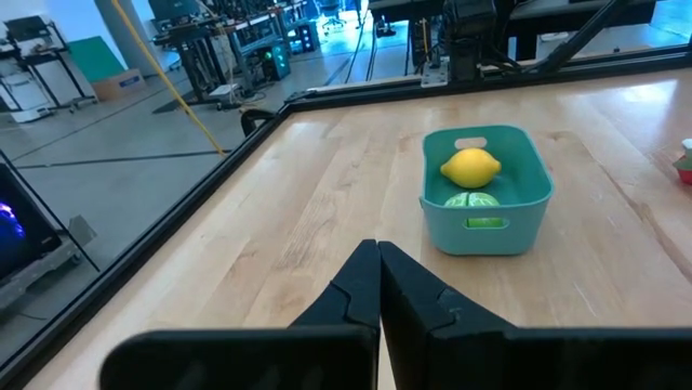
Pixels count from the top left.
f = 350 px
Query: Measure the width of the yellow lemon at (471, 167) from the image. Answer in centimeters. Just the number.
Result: 4.5
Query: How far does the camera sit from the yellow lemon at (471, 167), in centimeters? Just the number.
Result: 35.8
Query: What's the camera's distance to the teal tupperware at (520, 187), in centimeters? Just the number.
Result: 34.3
